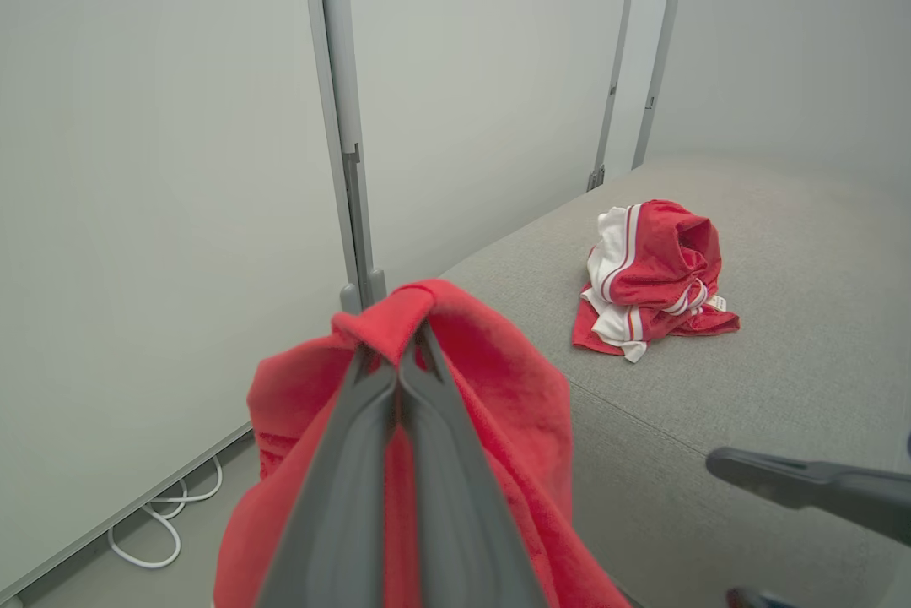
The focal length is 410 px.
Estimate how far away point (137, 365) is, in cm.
57.4
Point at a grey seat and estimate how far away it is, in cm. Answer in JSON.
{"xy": [792, 387], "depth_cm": 38.3}
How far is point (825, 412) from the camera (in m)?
0.36
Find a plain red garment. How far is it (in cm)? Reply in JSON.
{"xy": [654, 258], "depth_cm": 43.4}
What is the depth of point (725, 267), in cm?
55.3
